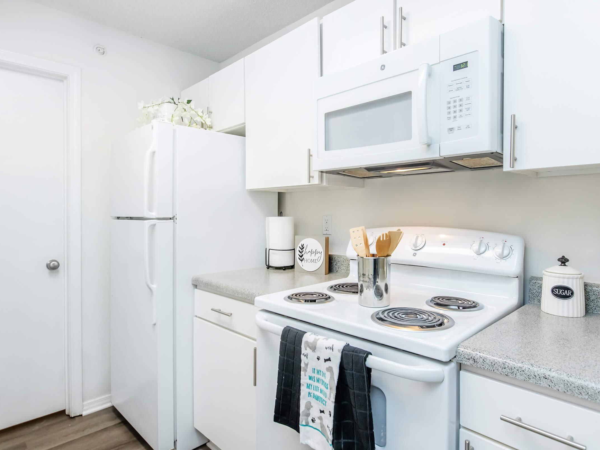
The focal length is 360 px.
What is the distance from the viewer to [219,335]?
176cm

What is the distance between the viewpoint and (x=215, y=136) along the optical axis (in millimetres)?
2038

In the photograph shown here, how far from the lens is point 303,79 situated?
5.65 ft

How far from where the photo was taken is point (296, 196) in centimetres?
234

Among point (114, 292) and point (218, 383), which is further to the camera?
point (114, 292)

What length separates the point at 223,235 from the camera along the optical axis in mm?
2071

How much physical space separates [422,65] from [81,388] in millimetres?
2592

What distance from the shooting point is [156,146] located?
71.9 inches

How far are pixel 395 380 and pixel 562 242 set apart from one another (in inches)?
33.1

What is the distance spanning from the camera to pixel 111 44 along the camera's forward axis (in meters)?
2.40

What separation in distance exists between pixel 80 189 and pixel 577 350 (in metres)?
2.54

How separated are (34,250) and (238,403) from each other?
1.54 metres

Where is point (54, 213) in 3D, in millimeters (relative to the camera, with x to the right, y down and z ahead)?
(-1483, -67, 2248)

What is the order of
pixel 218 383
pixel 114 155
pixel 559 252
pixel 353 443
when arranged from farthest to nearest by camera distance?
pixel 114 155 > pixel 218 383 > pixel 559 252 > pixel 353 443

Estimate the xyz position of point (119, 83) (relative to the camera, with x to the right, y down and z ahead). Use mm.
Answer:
(-1190, -937, 2439)

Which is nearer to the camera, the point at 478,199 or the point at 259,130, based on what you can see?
the point at 478,199

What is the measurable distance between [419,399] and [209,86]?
7.18 ft

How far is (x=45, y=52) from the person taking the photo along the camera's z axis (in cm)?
217

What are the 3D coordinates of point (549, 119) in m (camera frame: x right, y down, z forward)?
(0.72, -0.30, 1.01)

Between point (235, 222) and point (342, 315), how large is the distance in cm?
115

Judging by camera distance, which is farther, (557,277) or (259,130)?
(259,130)

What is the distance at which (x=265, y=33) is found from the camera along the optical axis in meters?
2.45

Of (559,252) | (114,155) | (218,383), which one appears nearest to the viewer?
(559,252)
